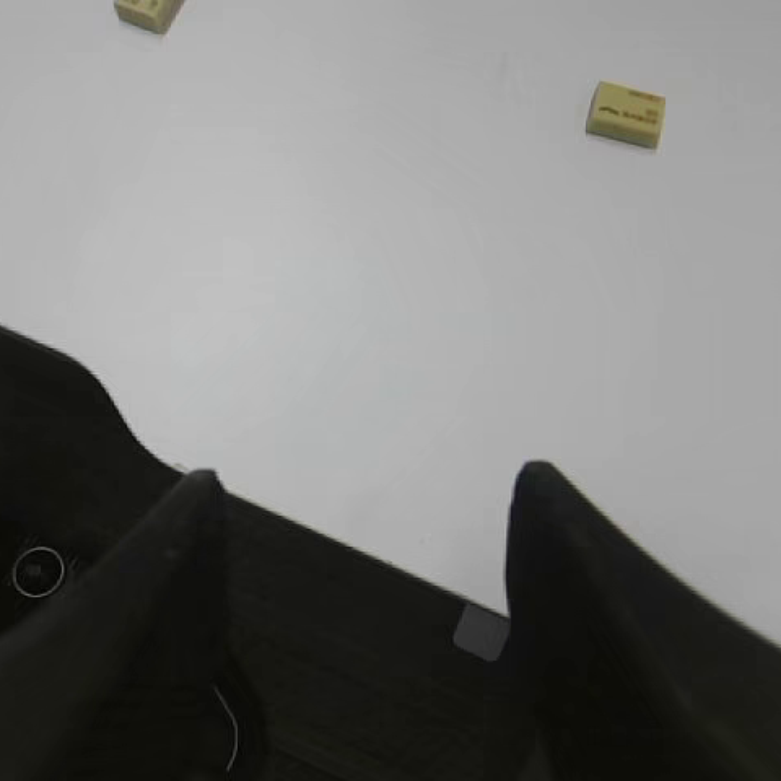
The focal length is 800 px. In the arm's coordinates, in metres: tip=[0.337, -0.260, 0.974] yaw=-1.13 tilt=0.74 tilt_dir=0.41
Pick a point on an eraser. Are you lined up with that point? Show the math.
Eraser: pixel (627, 114)
Where the gripper would land if lowered vertically: (342, 608)
Offset right in the picture ≈ 0.123 m
Offset up in the picture ≈ 0.202 m
Picture right, in the arm's axes = (cos(yaw), sin(yaw)) = (cos(-1.13), sin(-1.13)) = (0.427, -0.904)
Picture up, in the arm's axes = (-sin(yaw), cos(yaw)) = (0.904, 0.427)
Move = offset right × picture right + offset up × picture up = 0.123 × (0.427, -0.904) + 0.202 × (0.904, 0.427) = (0.235, -0.025) m
Target = tip + move = (0.337, -0.260) + (0.235, -0.025) = (0.572, -0.285) m
Distance to move = √(0.235² + (-0.025)²) = 0.236 m
Lined up (within 0.02 m)? 0.236 ≥ 0.02, so no
